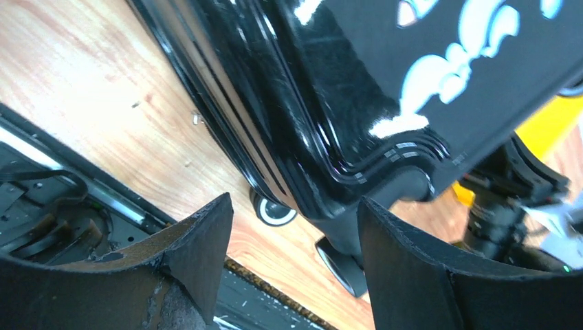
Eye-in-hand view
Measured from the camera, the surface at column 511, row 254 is 14 inches away.
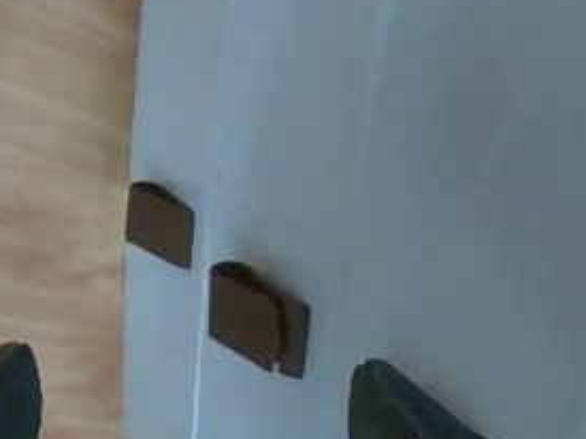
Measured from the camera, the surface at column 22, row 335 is 14 inches away.
